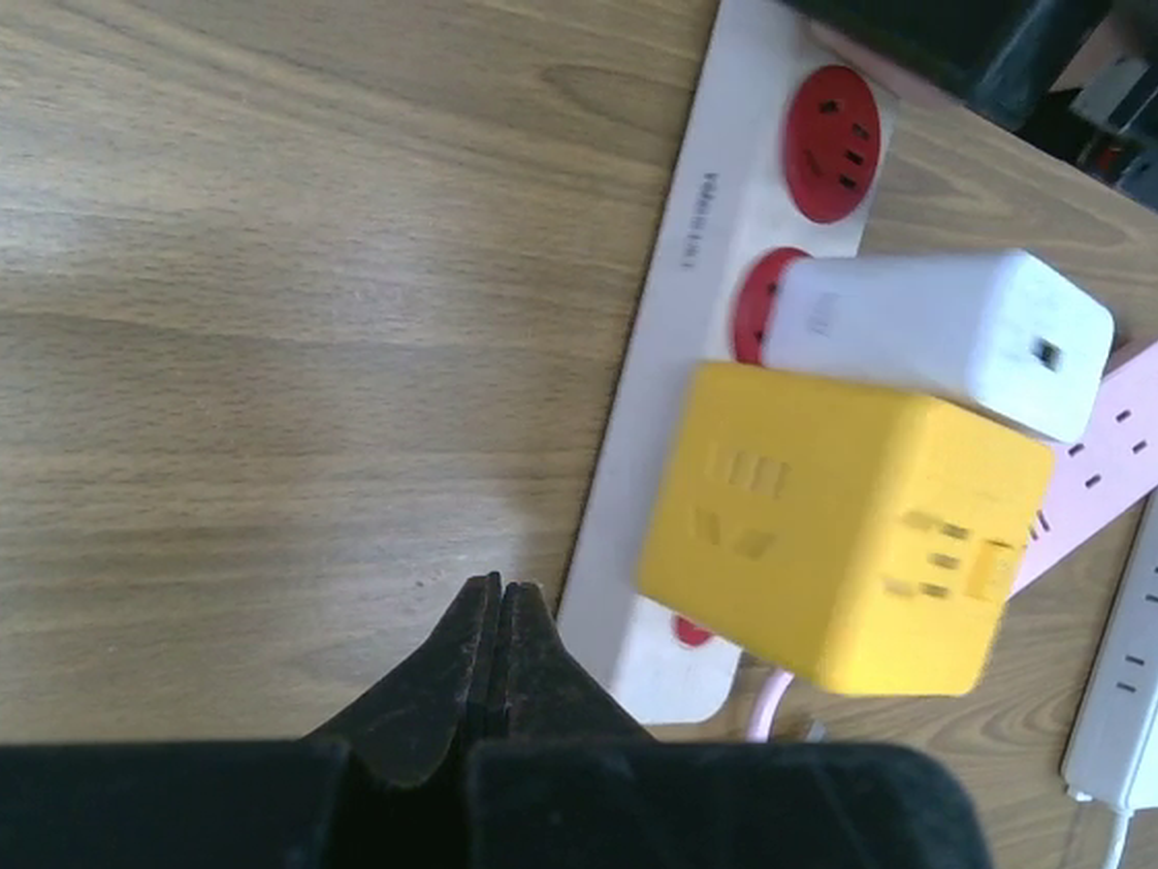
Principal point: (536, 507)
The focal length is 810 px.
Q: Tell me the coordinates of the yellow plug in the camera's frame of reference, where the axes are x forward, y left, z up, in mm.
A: [151, -57, -3]
